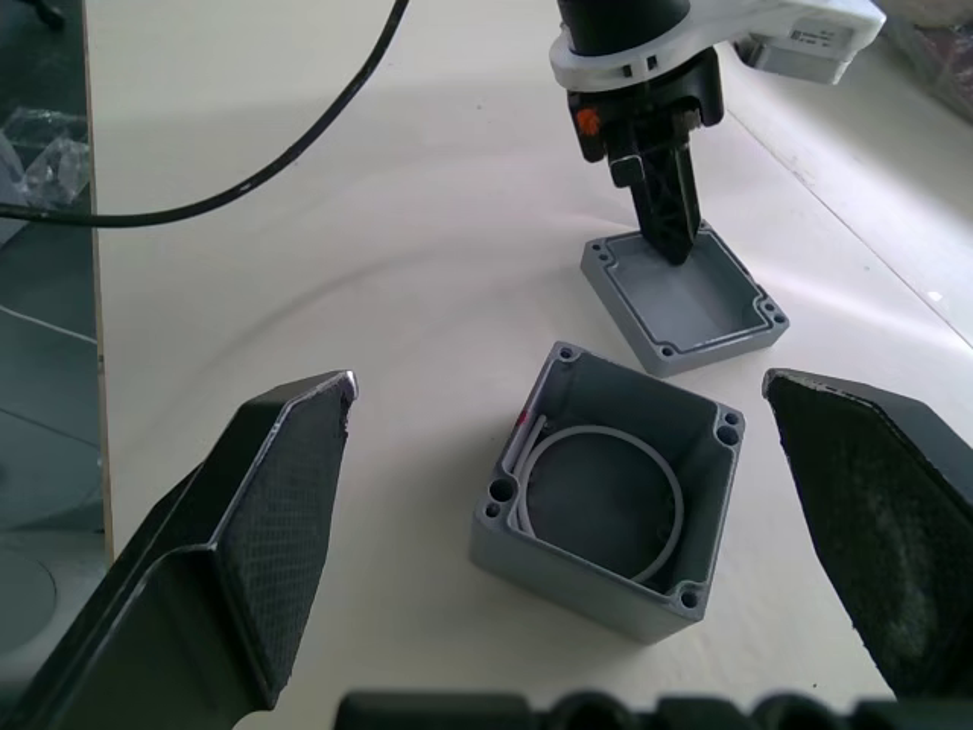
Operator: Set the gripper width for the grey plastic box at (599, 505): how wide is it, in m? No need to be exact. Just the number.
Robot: 0.07
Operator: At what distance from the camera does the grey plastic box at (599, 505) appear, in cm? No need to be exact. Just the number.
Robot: 21
